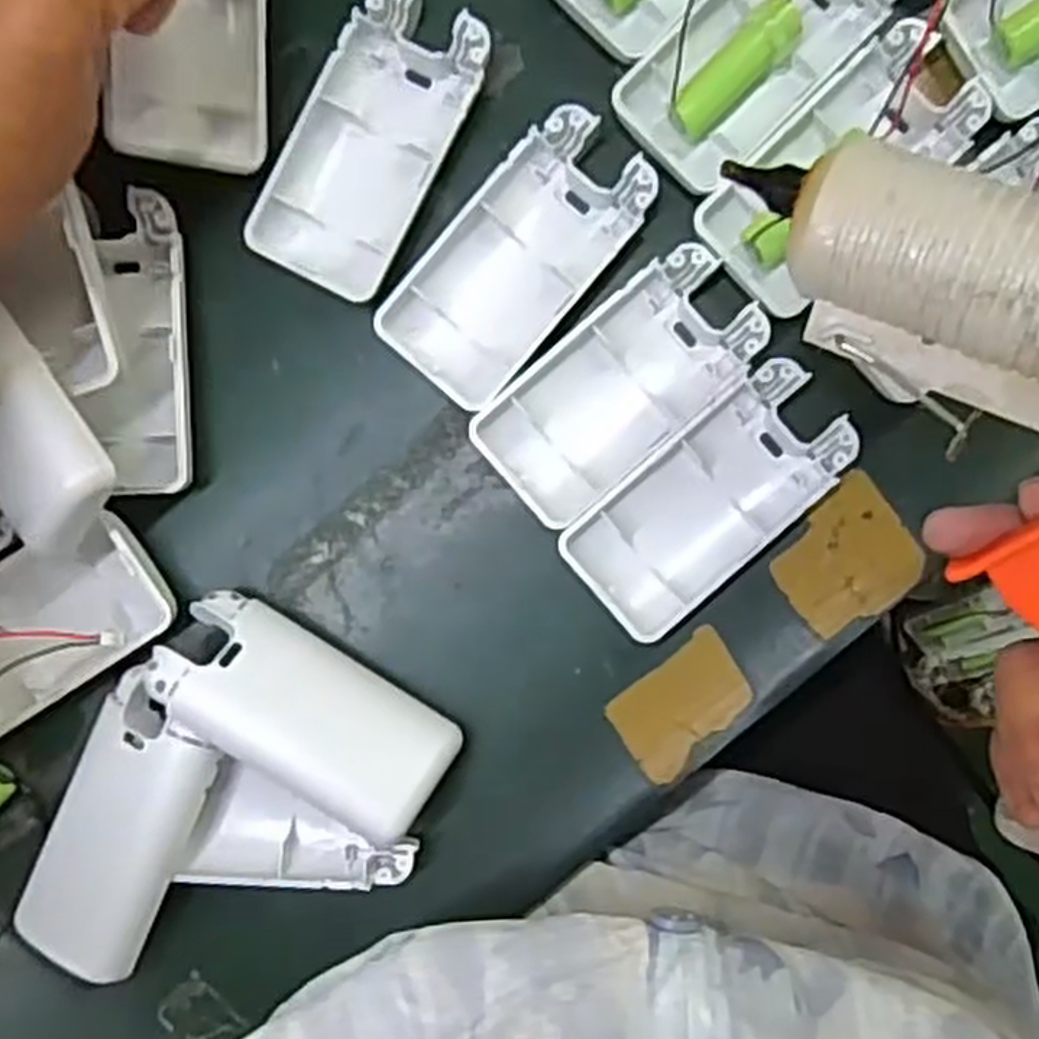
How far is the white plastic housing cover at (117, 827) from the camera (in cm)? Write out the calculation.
Edges: (147, 668), (27, 947)
True size ≈ 9.7 cm
Size in pixels = sqrt((147 - 27)^2 + (947 - 668)^2) = 304 px
Focal length ≈ 1050 px
Distance from the camera = focal length * true size / size in pixels = 1050 * 9.7 / 304 = 33.5 cm
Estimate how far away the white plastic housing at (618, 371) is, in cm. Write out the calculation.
Edges: (486, 462), (715, 259)
True size ≈ 9.8 cm
Size in pixels = sqrt((715 - 486)^2 + (462 - 259)^2) = 306 px
Distance from the camera = focal length * true size / size in pixels = 1050 * 9.8 / 306 = 33.6 cm
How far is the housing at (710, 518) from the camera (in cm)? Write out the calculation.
Edges: (612, 618), (846, 417)
True size ≈ 9.9 cm
Size in pixels = sqrt((846 - 612)^2 + (618 - 417)^2) = 308 px
Distance from the camera = focal length * true size / size in pixels = 1050 * 9.9 / 308 = 33.8 cm
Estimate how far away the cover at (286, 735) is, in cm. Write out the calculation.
Edges: (154, 651), (419, 816)
True size ≈ 9.8 cm
Size in pixels = sqrt((419 - 154)^2 + (816 - 651)^2) = 312 px
Distance from the camera = focal length * true size / size in pixels = 1050 * 9.8 / 312 = 33.0 cm
